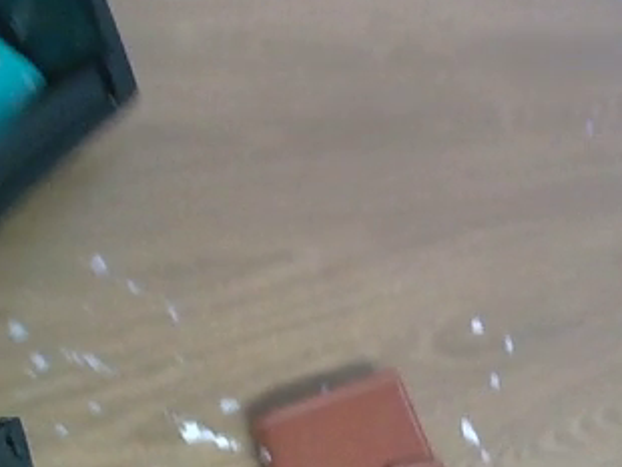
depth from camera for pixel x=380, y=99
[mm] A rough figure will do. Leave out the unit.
491
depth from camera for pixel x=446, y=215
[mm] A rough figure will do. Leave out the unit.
468
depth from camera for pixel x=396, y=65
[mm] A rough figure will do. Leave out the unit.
513
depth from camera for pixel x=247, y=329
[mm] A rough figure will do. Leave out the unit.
377
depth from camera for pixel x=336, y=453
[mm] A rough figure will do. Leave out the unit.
349
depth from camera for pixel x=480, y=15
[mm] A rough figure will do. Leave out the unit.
585
